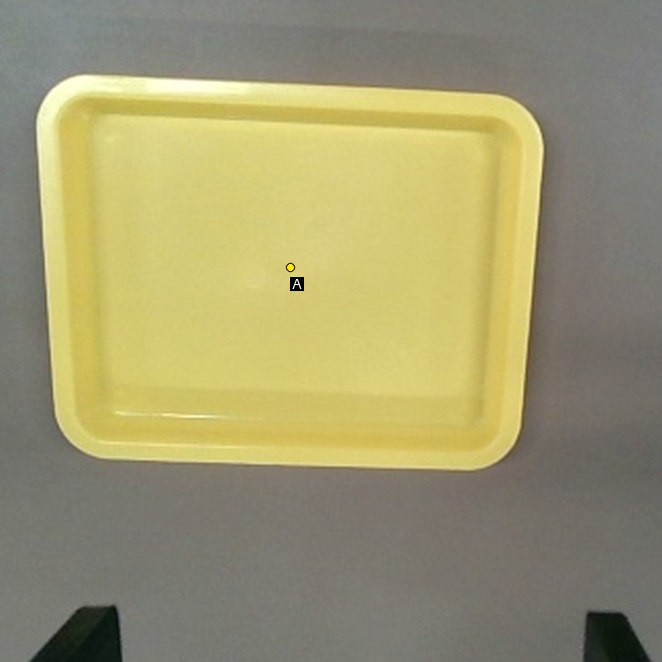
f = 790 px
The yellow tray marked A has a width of 334mm.
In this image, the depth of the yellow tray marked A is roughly 568mm.
